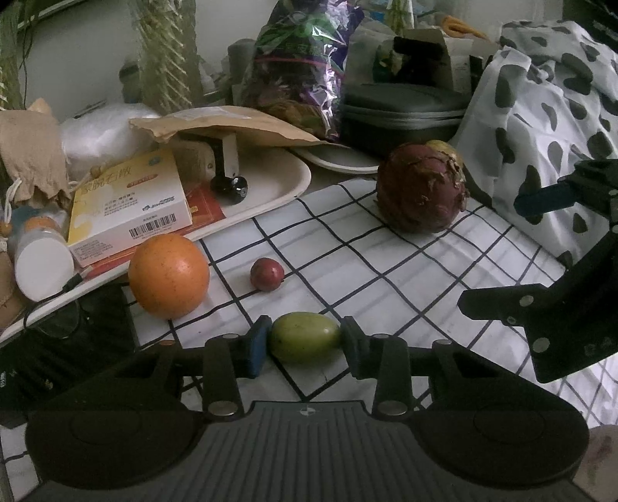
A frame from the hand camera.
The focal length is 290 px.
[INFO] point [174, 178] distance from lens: 22.4 cm
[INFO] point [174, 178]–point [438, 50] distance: 44.5 cm
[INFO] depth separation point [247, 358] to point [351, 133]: 20.4 cm
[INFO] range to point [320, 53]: 25.5 cm
